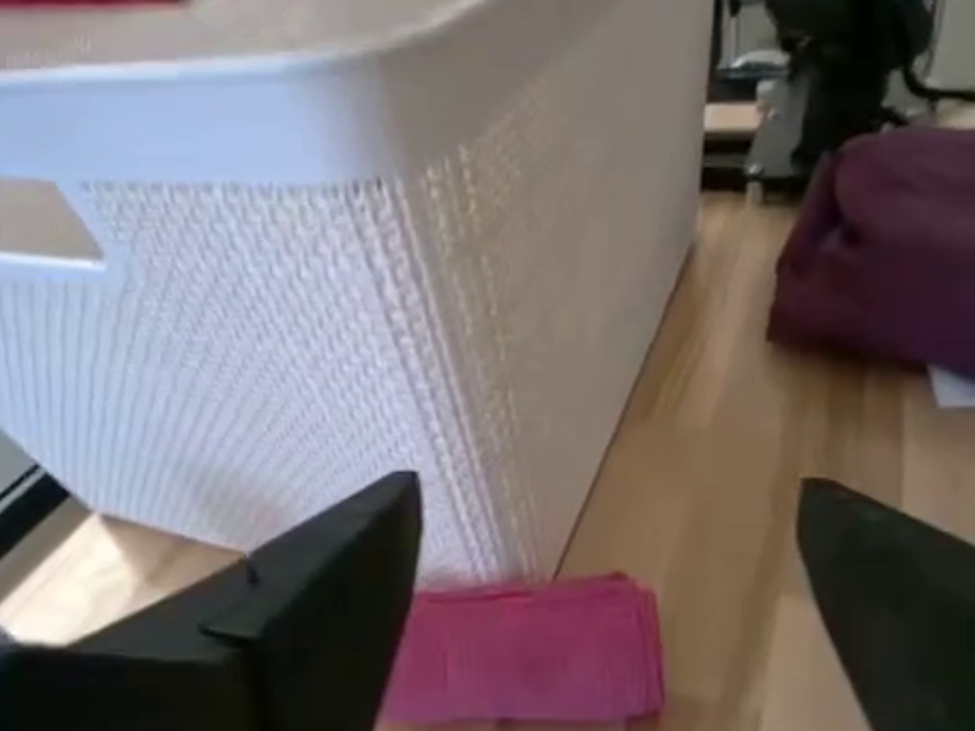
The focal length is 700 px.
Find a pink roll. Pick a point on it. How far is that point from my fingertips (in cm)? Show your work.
Where the fingertips would meet: at (624, 513), depth ≈ 11.0 cm
Pink roll: at (521, 642), depth ≈ 23.7 cm
Ahead = object depth - fingertip depth = 23.7 - 11.0 = 12.7 cm
Right of the fingertips ≈ -2.3 cm
Down from the fingertips ≈ 6.7 cm
Distance = √(ahead² + right² + down²) = √(12.7² + (-2.3)² + 6.7²) = 14.5 cm
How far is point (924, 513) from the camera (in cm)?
29.3
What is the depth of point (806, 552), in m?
0.106
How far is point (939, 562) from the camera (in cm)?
7.6
